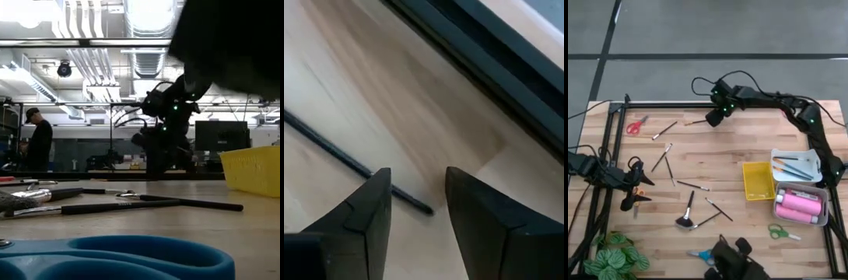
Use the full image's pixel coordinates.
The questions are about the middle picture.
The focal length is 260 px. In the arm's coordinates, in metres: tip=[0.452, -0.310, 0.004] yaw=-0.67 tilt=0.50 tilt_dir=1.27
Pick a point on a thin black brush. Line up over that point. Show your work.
Thin black brush: at (292, 120)
Going straight down, the gripper lands at: (425, 182)
Gap right in the picture ≈ -0.064 m
Gap up in the picture ≈ 0.028 m
Picture right, in the arm's axes = (cos(yaw), sin(yaw)) = (cos(-0.67), sin(-0.67)) = (0.784, -0.621)
Picture up, in the arm's axes = (-sin(yaw), cos(yaw)) = (0.621, 0.784)
Move = gap right * picture right + gap up * picture up = -0.064 * (0.784, -0.621) + 0.028 * (0.621, 0.784) = (-0.033, 0.062) m
New position = tip + move = (0.452, -0.310) + (-0.033, 0.062) = (0.419, -0.248) m
Distance to move = sqrt((-0.033)^2 + 0.062^2) = 0.070 m
Lined up to begin with (within 0.02 m)? 0.070 >= 0.02, so no
